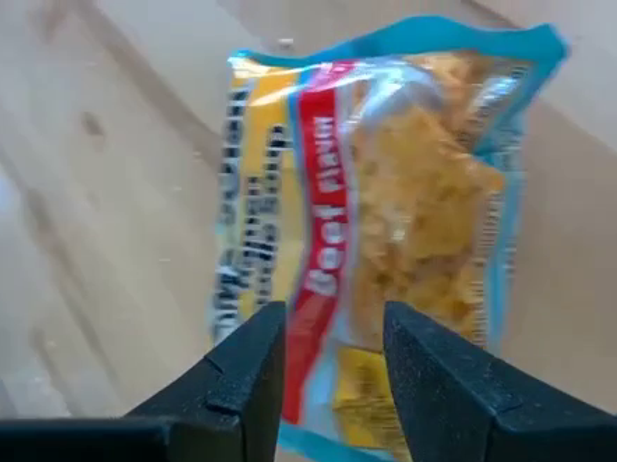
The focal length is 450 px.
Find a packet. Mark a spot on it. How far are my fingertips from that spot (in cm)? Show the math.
Where the fingertips would meet: pixel (346, 329), depth ≈ 10.9 cm
Packet: pixel (370, 175), depth ≈ 11.9 cm
Ahead = object depth - fingertip depth = 11.9 - 10.9 = 1.0 cm
Right of the fingertips ≈ 0.7 cm
Down from the fingertips ≈ -3.9 cm
Distance = sqrt(ahead^2 + right^2 + down^2) = sqrt(1.0^2 + 0.7^2 + (-3.9)^2) = 4.1 cm
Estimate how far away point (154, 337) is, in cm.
22.3
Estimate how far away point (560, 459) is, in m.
0.048
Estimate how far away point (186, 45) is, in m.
0.216
